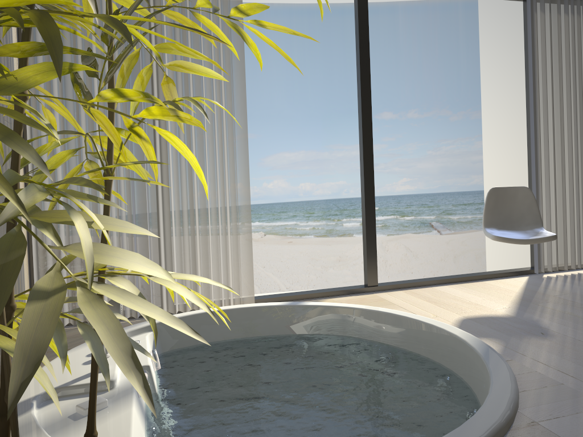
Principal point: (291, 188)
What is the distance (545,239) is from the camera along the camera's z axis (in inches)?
115

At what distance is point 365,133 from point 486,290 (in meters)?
1.30

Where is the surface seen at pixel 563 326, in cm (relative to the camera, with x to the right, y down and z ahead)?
(134, 68, 248)

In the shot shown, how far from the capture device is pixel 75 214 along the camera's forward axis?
358 mm

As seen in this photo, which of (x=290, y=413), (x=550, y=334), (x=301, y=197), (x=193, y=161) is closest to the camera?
(x=193, y=161)

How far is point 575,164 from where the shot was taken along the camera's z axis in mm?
3718

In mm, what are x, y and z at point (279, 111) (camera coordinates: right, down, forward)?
(-317, -2095, 13696)

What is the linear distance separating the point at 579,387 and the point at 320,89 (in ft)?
41.1

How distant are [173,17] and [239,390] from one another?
61.0 inches

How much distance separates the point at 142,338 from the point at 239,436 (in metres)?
0.81

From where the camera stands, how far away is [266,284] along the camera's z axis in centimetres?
1370

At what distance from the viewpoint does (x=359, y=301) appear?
2634 mm

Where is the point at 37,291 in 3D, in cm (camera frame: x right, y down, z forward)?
(-16, 7, 32)

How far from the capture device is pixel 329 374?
1950 millimetres

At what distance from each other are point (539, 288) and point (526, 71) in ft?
5.30

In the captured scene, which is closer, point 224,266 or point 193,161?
point 193,161

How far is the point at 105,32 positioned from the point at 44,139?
8.41 feet

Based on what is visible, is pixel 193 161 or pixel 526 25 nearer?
pixel 193 161

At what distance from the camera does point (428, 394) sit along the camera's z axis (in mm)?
1745

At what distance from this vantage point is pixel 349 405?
168 centimetres

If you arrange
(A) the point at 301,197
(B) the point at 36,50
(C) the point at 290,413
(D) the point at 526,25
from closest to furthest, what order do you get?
(B) the point at 36,50
(C) the point at 290,413
(D) the point at 526,25
(A) the point at 301,197

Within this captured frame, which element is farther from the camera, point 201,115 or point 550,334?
point 201,115

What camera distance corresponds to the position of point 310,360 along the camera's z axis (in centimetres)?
211
